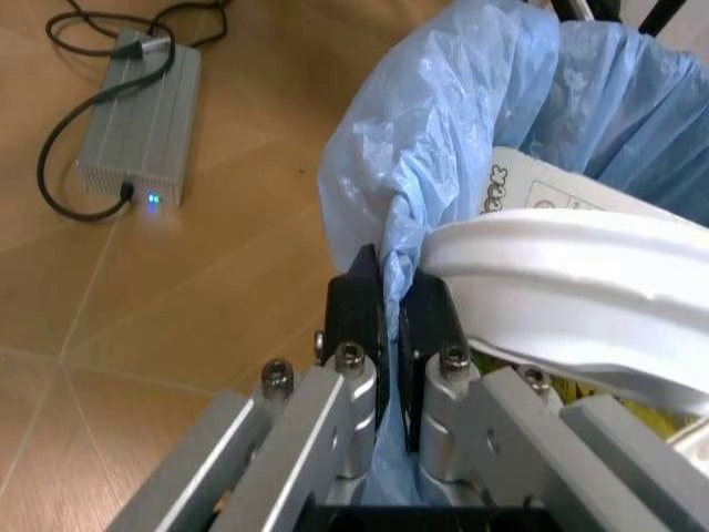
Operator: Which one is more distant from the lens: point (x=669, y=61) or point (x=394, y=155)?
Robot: Point (x=669, y=61)
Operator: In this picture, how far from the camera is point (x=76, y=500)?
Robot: 40.3 centimetres
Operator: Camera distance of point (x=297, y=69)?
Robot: 83.2 centimetres
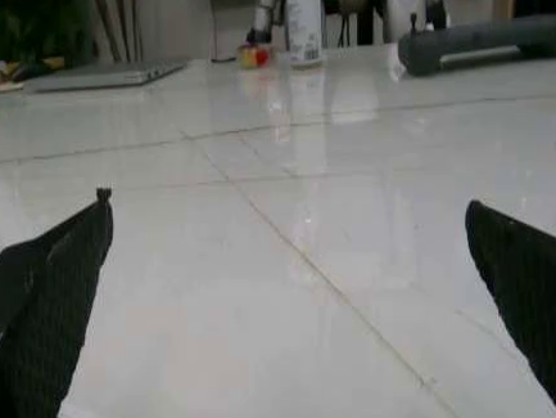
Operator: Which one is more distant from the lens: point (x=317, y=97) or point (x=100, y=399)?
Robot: Point (x=317, y=97)
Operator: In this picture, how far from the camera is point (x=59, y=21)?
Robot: 268.0 centimetres
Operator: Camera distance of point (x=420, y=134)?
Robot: 37.1 centimetres
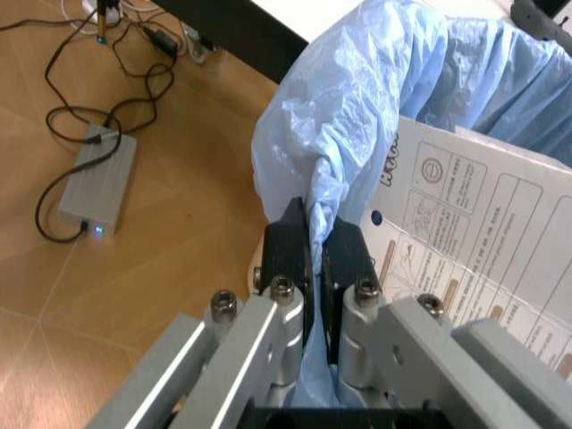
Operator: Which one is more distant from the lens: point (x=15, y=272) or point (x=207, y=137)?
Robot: Point (x=207, y=137)
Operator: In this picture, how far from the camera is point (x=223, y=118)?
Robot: 123.7 centimetres
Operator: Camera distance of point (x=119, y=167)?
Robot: 89.5 centimetres
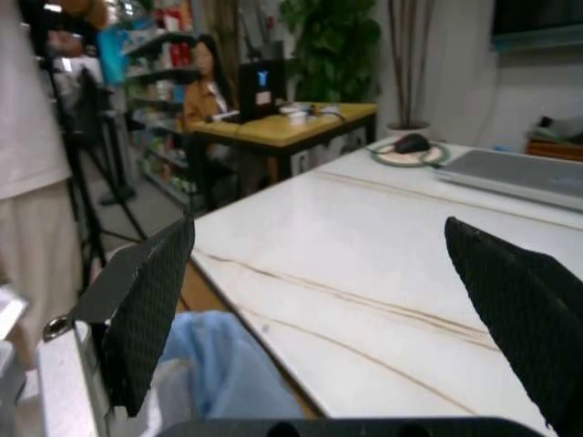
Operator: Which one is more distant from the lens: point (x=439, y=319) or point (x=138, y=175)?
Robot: Point (x=138, y=175)
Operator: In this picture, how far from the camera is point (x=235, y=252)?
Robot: 55.5 centimetres
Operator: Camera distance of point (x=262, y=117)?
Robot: 185.6 centimetres
